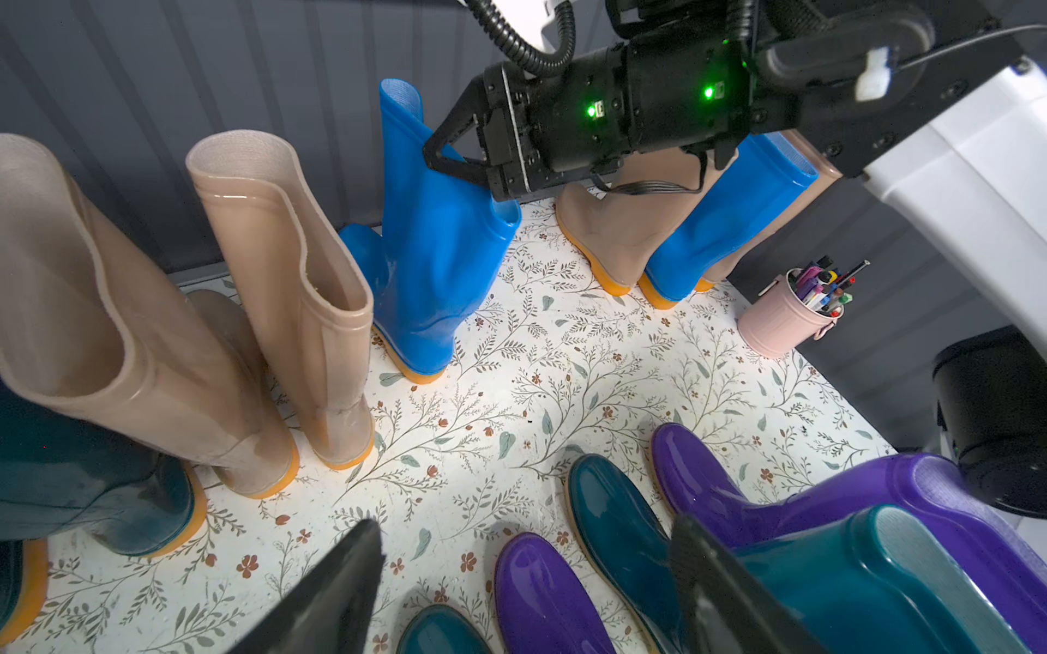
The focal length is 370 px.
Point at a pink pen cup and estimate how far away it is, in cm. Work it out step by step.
Location: (780, 323)
Endpoints: (760, 354), (802, 303)
Size in pixels = √((802 - 760)² + (354 - 303)²) = 66 px
Actual size ≈ 10.6 cm
Depth = focal length · actual size / size in pixels = 370 · 10.6 / 66 = 59.4 cm
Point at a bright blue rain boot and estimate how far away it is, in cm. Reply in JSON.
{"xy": [765, 180], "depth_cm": 44.9}
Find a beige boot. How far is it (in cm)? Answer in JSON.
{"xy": [139, 359], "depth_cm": 15.6}
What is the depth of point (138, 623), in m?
0.292
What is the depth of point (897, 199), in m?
0.171
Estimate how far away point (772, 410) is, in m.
0.575
